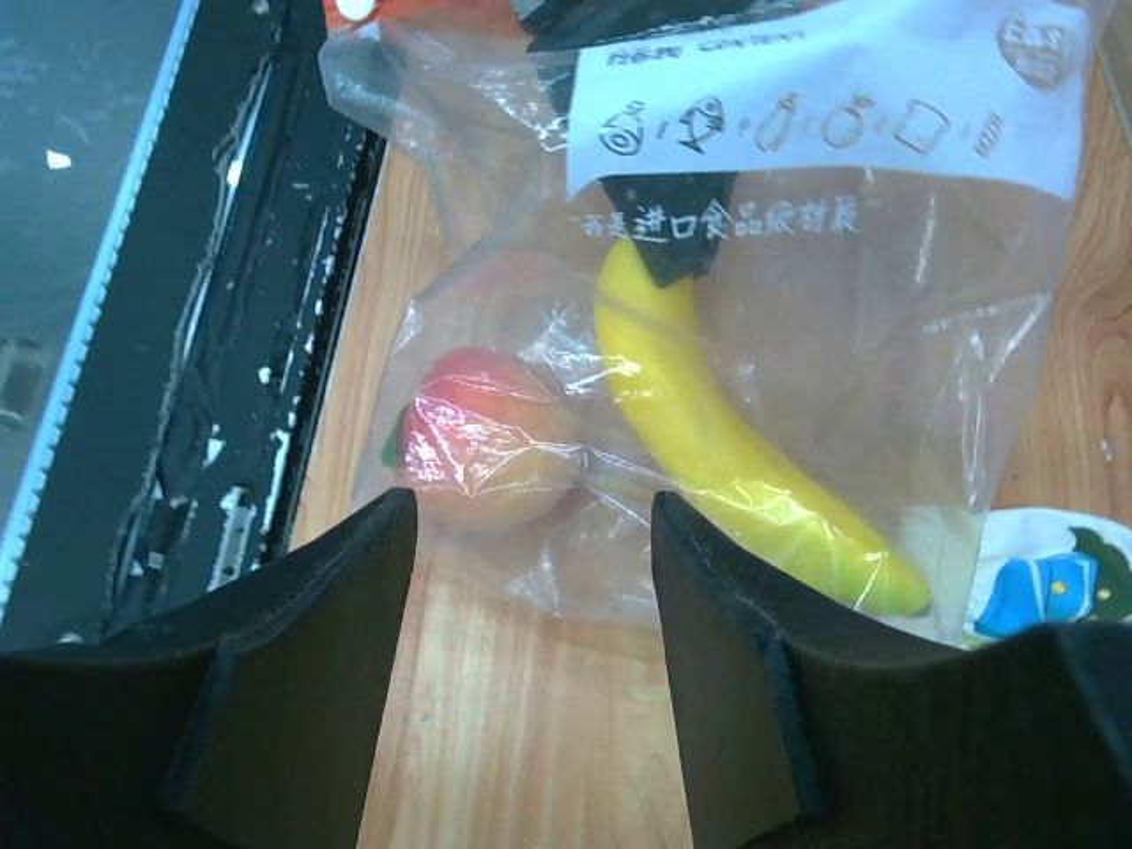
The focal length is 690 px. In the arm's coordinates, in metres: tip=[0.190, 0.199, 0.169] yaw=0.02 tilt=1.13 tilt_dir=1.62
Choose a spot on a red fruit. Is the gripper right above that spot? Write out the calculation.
Red fruit: pixel (489, 451)
Where the gripper would land: (566, 557)
Offset right in the image ≈ -0.027 m
Offset up in the image ≈ 0.038 m
Image right, in the arm's axes = (cos(yaw), sin(yaw)) = (cos(0.02), sin(0.02)) = (1.000, 0.020)
Image up, in the arm's axes = (-sin(yaw), cos(yaw)) = (-0.020, 1.000)
Move = offset right × image right + offset up × image up = -0.027 × (1.000, 0.020) + 0.038 × (-0.020, 1.000) = (-0.028, 0.037) m
Goal = tip + move = (0.190, 0.199) + (-0.028, 0.037) = (0.162, 0.236) m
Length of the move = √((-0.028)² + 0.037²) = 0.046 m
Lined up (within 0.02 m)? 0.046 ≥ 0.02, so no
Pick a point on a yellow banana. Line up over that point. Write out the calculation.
Yellow banana: pixel (740, 481)
Where the gripper would land: (566, 557)
Offset right in the image ≈ 0.061 m
Offset up in the image ≈ 0.020 m
Image right, in the arm's axes = (cos(yaw), sin(yaw)) = (cos(0.02), sin(0.02)) = (1.000, 0.020)
Image up, in the arm's axes = (-sin(yaw), cos(yaw)) = (-0.020, 1.000)
Move = offset right × image right + offset up × image up = 0.061 × (1.000, 0.020) + 0.020 × (-0.020, 1.000) = (0.061, 0.021) m
Goal = tip + move = (0.190, 0.199) + (0.061, 0.021) = (0.251, 0.220) m
Length of the move = √(0.061² + 0.021²) = 0.065 m
Lined up to begin with (within 0.02 m)? 0.065 ≥ 0.02, so no
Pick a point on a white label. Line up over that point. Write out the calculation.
White label: pixel (925, 87)
Where the gripper would land: (566, 557)
Offset right in the image ≈ 0.094 m
Offset up in the image ≈ 0.100 m
Image right, in the arm's axes = (cos(yaw), sin(yaw)) = (cos(0.02), sin(0.02)) = (1.000, 0.020)
Image up, in the arm's axes = (-sin(yaw), cos(yaw)) = (-0.020, 1.000)
Move = offset right × image right + offset up × image up = 0.094 × (1.000, 0.020) + 0.100 × (-0.020, 1.000) = (0.092, 0.102) m
Goal = tip + move = (0.190, 0.199) + (0.092, 0.102) = (0.282, 0.301) m
Length of the move = √(0.092² + 0.102²) = 0.137 m
Lined up to begin with (within 0.02 m)? 0.137 ≥ 0.02, so no
